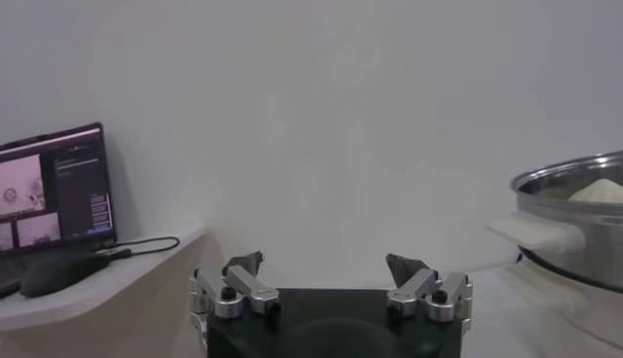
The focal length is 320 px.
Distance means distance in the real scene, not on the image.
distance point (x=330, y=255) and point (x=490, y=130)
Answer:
About 39.6 cm apart.
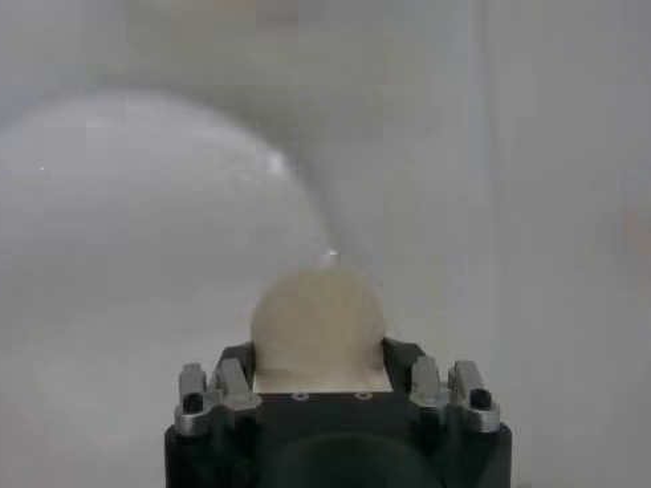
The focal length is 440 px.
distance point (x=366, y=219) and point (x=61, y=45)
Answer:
About 28.8 cm apart.
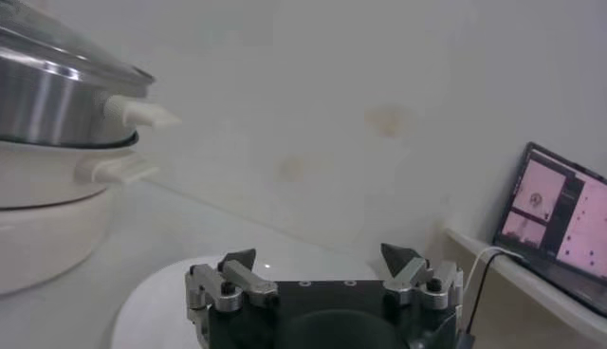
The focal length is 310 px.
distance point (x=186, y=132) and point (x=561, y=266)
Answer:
About 90.5 cm apart.
